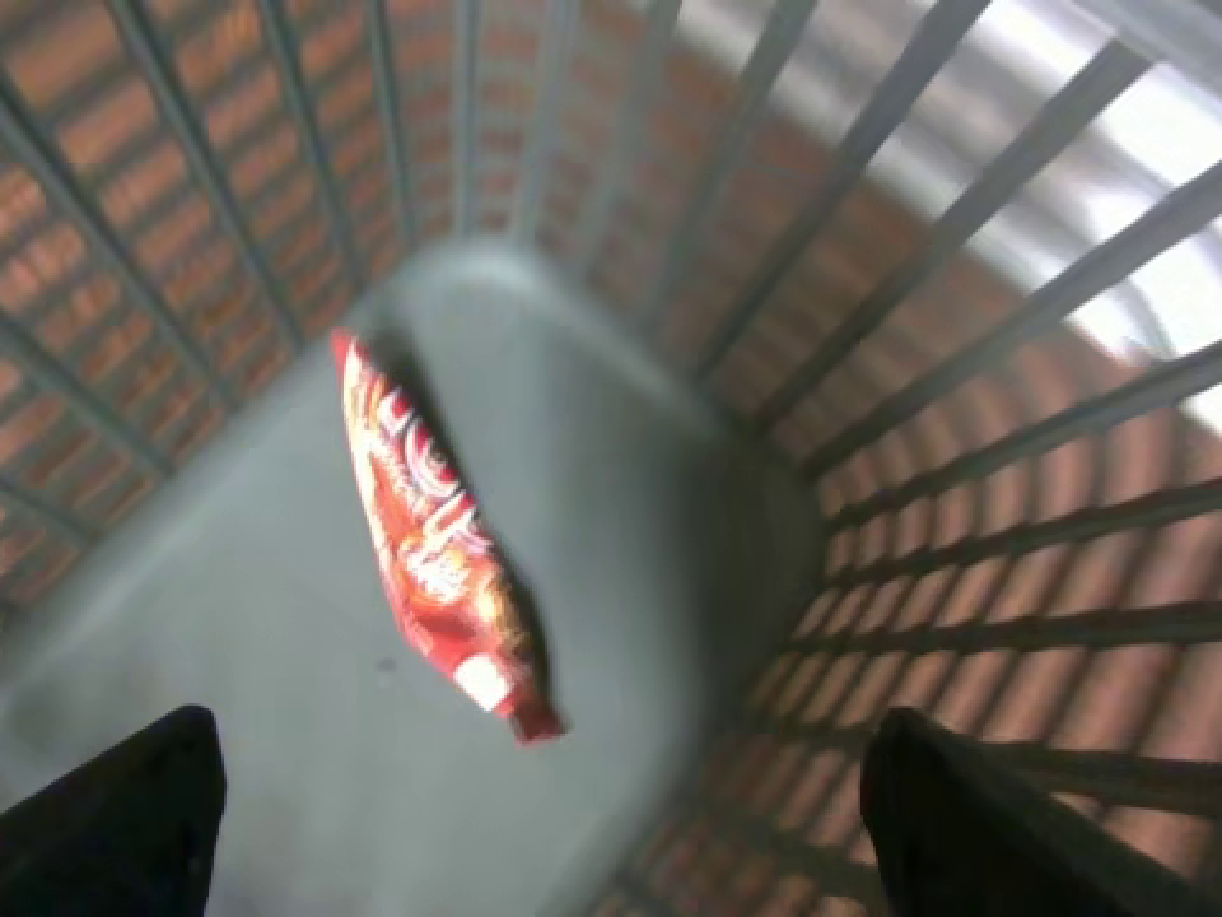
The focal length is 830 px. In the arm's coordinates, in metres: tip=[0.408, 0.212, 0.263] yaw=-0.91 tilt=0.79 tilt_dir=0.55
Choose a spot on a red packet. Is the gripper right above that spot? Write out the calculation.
Red packet: pixel (451, 602)
Where the gripper would land: (462, 745)
Offset right in the image: about -0.007 m
Offset up in the image: about 0.051 m
Image right, in the arm's axes = (cos(yaw), sin(yaw)) = (cos(-0.91), sin(-0.91)) = (0.614, -0.790)
Image up, in the arm's axes = (-sin(yaw), cos(yaw)) = (0.790, 0.614)
Move = offset right * image right + offset up * image up = -0.007 * (0.614, -0.790) + 0.051 * (0.790, 0.614) = (0.036, 0.037) m
Goal = tip + move = (0.408, 0.212) + (0.036, 0.037) = (0.444, 0.249) m
Length of the move = sqrt(0.036^2 + 0.037^2) = 0.052 m
Lined up (within 0.02 m)? 0.052 >= 0.02, so no
